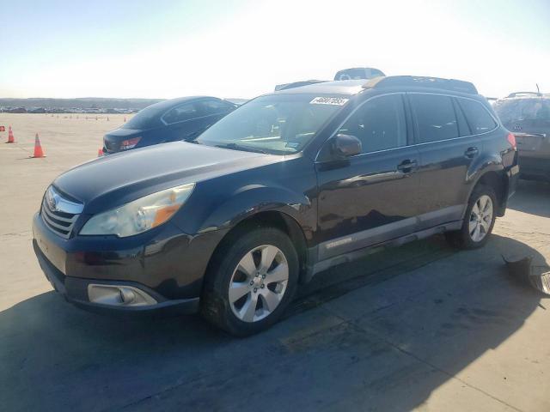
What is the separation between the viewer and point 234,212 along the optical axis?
10.0 feet

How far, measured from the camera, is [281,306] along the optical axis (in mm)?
3510

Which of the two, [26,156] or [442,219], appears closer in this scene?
[442,219]

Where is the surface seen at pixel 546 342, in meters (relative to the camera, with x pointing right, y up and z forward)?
(1.94, -0.98, 3.36)

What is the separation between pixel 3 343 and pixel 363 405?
7.90 ft

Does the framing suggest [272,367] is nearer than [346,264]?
Yes

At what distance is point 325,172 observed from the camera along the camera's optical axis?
3.61m

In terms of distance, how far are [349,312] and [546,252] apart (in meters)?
2.92

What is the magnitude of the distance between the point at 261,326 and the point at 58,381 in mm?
1346

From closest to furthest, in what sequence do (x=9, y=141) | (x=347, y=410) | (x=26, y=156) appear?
(x=347, y=410), (x=26, y=156), (x=9, y=141)

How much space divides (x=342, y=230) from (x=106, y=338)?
1.93 m

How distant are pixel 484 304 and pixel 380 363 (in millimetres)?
1420

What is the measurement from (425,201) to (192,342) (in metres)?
2.56

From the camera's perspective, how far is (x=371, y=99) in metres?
4.13

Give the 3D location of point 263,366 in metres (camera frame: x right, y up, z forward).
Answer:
(-0.07, -1.02, 2.99)

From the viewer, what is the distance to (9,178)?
8.98 m

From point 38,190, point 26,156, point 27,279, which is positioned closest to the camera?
point 27,279

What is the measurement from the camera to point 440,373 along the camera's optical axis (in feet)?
9.71

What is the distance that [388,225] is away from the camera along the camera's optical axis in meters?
4.18

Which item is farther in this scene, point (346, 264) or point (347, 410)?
point (346, 264)

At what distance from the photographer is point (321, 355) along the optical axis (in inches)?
123

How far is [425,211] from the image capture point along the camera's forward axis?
455cm

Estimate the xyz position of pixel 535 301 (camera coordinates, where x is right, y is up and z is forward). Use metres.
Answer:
(2.24, -0.82, 4.04)
